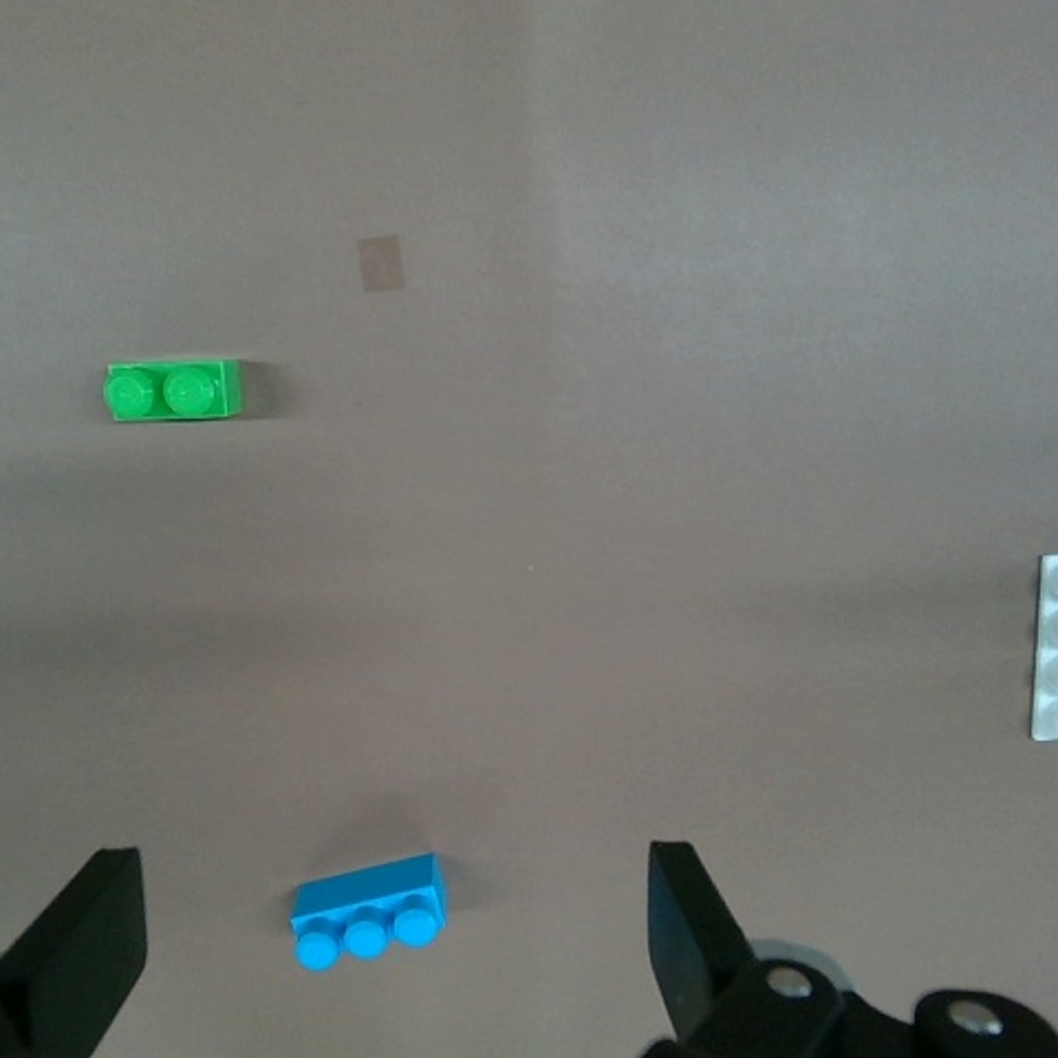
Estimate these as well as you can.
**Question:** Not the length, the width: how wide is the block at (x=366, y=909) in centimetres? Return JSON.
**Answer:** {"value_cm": 5.5}

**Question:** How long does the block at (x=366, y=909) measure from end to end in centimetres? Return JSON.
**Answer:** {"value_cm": 9.9}

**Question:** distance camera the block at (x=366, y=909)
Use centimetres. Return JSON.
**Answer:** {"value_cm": 54.0}

